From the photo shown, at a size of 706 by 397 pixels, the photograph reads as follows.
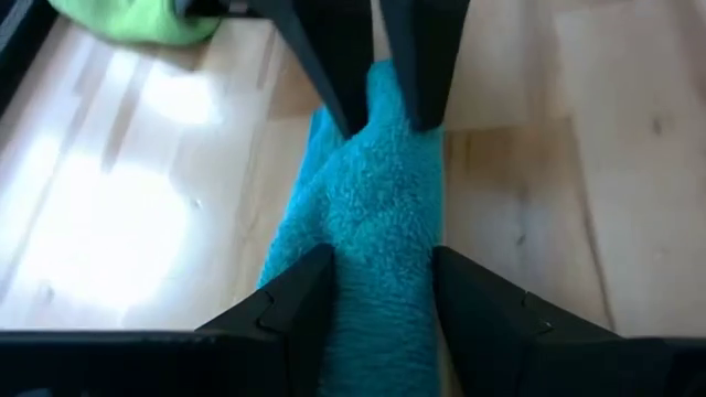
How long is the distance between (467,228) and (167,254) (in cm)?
12.3

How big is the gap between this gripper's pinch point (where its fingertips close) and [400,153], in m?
0.034

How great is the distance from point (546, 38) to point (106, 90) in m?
0.238

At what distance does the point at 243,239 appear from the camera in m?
0.141

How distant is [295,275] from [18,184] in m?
0.221

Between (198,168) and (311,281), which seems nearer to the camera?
(311,281)

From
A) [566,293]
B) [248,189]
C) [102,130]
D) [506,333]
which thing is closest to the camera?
[506,333]

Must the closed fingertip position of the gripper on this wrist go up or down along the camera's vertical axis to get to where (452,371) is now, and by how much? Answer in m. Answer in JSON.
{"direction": "down", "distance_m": 0.028}

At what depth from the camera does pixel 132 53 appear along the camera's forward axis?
22.3 cm

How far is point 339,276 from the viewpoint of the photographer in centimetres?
10.1

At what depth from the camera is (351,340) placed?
0.309 feet

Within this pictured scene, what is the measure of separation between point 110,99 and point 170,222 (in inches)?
4.24

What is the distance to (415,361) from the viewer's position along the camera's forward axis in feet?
0.297

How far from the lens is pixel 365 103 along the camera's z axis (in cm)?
12.2

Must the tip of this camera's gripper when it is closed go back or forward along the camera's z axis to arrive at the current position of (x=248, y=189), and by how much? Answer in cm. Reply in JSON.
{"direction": "forward", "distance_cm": 4.1}

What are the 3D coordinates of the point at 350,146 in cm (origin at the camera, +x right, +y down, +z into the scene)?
(-0.2, -1.8, 11.7)

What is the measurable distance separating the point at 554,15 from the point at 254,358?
15.4 centimetres

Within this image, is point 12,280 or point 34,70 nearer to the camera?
point 12,280

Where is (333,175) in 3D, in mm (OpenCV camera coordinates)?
(-7, -8, 114)

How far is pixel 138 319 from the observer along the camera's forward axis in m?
0.142

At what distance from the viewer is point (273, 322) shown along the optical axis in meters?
0.061

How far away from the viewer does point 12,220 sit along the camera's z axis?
0.192 meters

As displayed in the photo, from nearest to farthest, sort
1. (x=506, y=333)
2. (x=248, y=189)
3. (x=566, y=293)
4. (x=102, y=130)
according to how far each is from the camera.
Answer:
(x=506, y=333) → (x=566, y=293) → (x=248, y=189) → (x=102, y=130)

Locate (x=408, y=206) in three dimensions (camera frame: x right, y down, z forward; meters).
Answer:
(0.016, 0.001, 0.105)

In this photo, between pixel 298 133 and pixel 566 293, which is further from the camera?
pixel 298 133

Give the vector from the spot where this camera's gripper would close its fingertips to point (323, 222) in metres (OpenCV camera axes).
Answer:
(-0.020, -0.013, 0.001)

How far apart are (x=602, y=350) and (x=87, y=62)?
1.002 ft
